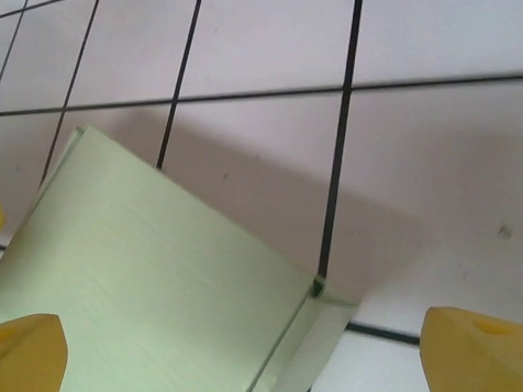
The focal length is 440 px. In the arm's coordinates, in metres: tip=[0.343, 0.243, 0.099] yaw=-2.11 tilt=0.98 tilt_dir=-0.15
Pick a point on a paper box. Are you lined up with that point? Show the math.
Paper box: pixel (199, 332)
Spot straight below the gripper: (328, 343)
Error right in the image ~ -0.041 m
Error up in the image ~ 0.005 m
Image right, in the arm's axes = (cos(yaw), sin(yaw)) = (cos(-2.11), sin(-2.11)) = (-0.513, -0.858)
Image up, in the arm's axes = (-sin(yaw), cos(yaw)) = (0.858, -0.513)
Move = error right * image right + error up * image up = -0.041 * (-0.513, -0.858) + 0.005 * (0.858, -0.513) = (0.025, 0.033) m
New position = tip + move = (0.343, 0.243) + (0.025, 0.033) = (0.368, 0.276) m
Length of the move = sqrt(0.025**2 + 0.033**2) = 0.041 m
Lined up (within 0.02 m)? 0.041 >= 0.02, so no
